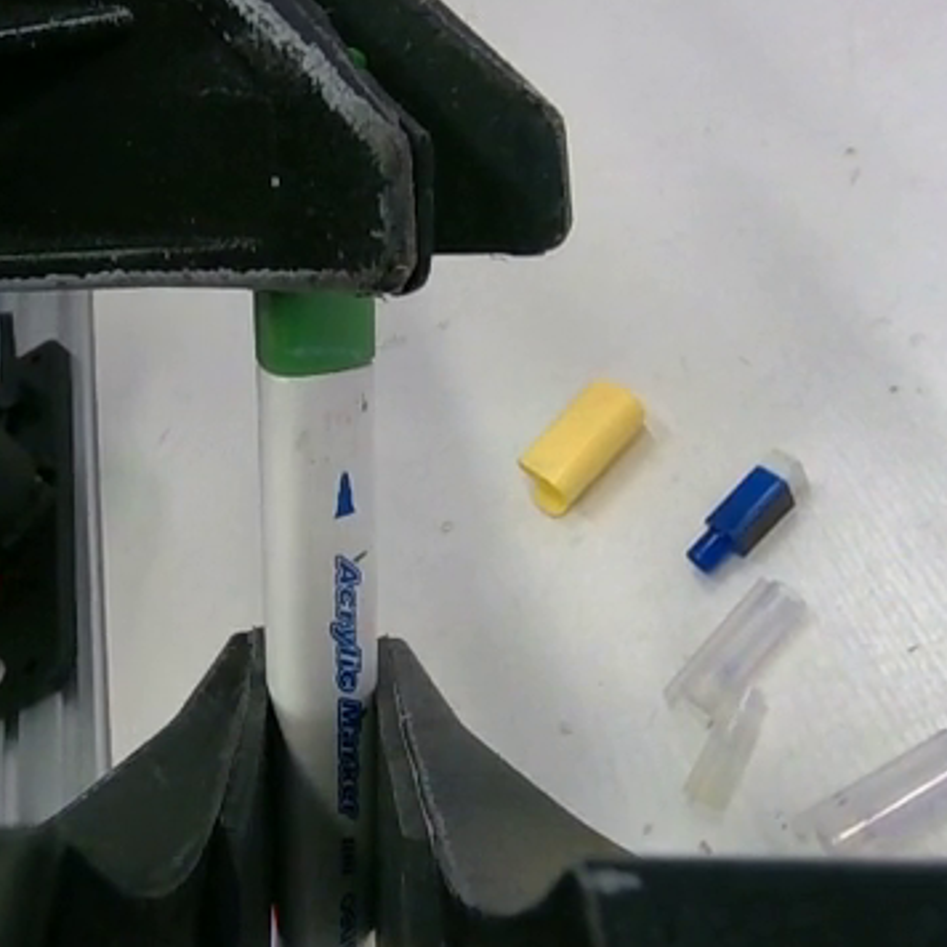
The distance of the yellow cap seen at [597, 426] from the green cap seen at [315, 333] is about 247 mm.
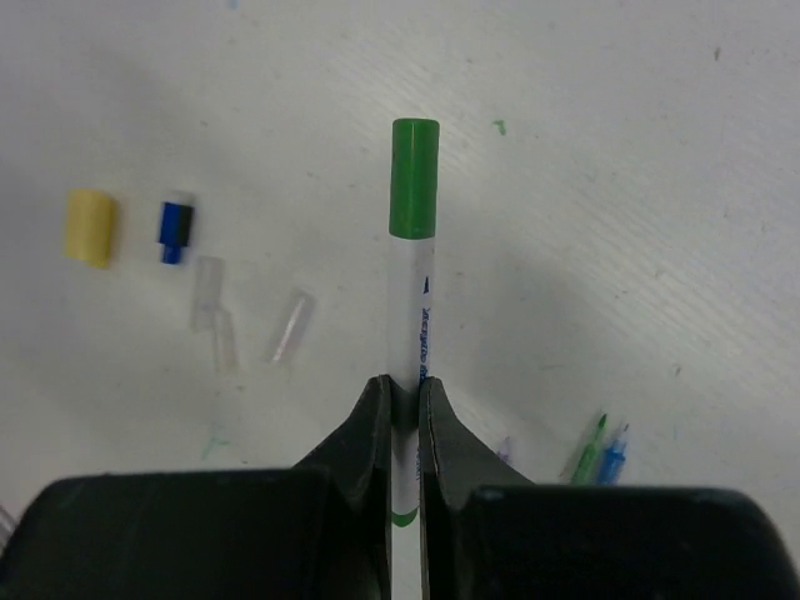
The distance of the smooth white marker seen at [415, 136] from the yellow cap seen at [90, 209] is about 234 mm.
